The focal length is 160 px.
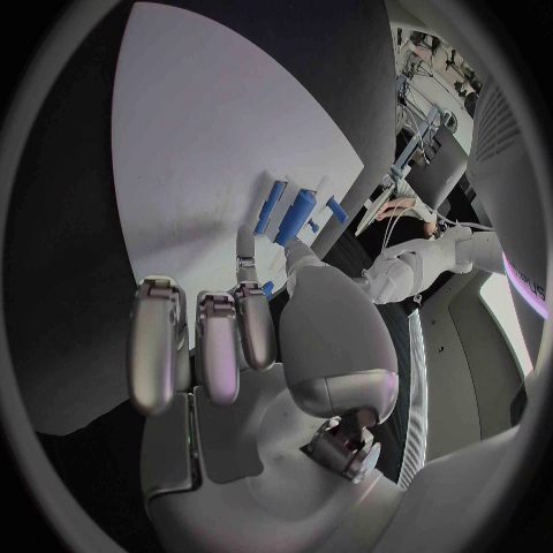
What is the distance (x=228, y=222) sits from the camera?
0.14 metres

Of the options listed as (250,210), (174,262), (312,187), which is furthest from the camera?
(312,187)

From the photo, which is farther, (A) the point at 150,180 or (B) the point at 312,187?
(B) the point at 312,187

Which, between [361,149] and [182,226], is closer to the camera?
[182,226]

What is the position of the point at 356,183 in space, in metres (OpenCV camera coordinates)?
(0.214, -0.187, 0.335)

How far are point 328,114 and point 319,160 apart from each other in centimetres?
4.9

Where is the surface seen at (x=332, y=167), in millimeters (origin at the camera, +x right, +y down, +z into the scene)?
(87, -125, 194)

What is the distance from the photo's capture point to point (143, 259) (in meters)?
0.09

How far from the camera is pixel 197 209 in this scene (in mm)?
103

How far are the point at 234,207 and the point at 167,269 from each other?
0.07 metres

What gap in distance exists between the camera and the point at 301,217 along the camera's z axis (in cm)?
16.4

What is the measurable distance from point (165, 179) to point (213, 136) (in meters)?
0.04

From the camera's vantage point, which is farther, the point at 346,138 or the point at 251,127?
the point at 346,138

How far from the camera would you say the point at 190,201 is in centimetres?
9.4

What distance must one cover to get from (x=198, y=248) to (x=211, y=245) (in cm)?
1.4

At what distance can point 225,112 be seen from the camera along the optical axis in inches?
2.68

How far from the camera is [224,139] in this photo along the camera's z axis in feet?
0.26

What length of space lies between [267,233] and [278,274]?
218mm

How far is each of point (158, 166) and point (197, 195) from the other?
0.03 m

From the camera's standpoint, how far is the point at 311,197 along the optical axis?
0.527 ft

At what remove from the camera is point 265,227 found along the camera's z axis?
6.45 inches

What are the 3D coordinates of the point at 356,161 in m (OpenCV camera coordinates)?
(0.159, -0.172, 0.238)

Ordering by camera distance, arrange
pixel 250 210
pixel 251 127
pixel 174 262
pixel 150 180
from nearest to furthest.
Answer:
pixel 150 180, pixel 251 127, pixel 174 262, pixel 250 210
